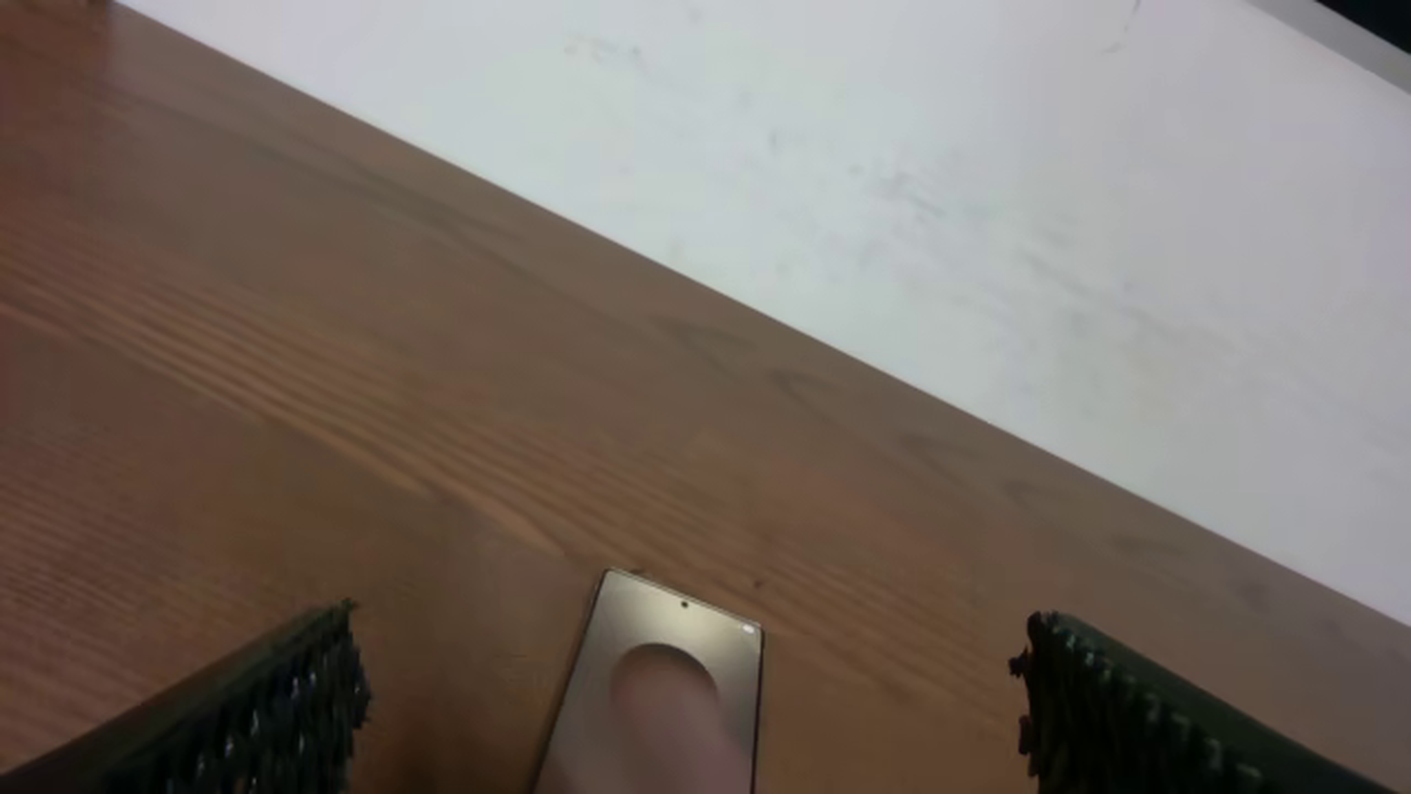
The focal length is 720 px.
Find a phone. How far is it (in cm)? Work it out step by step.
Pixel: (653, 735)
Edges: (570, 679), (755, 738)
Apparent size = √((755 − 570)² + (738 − 679)²) = 194 px
Physical size ≈ 7.8 cm
Distance from the camera = focal length × physical size / apparent size = 720 × 7.8 / 194 = 28.9 cm
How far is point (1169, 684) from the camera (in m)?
0.074
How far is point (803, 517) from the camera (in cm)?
41.6
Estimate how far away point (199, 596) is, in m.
0.236
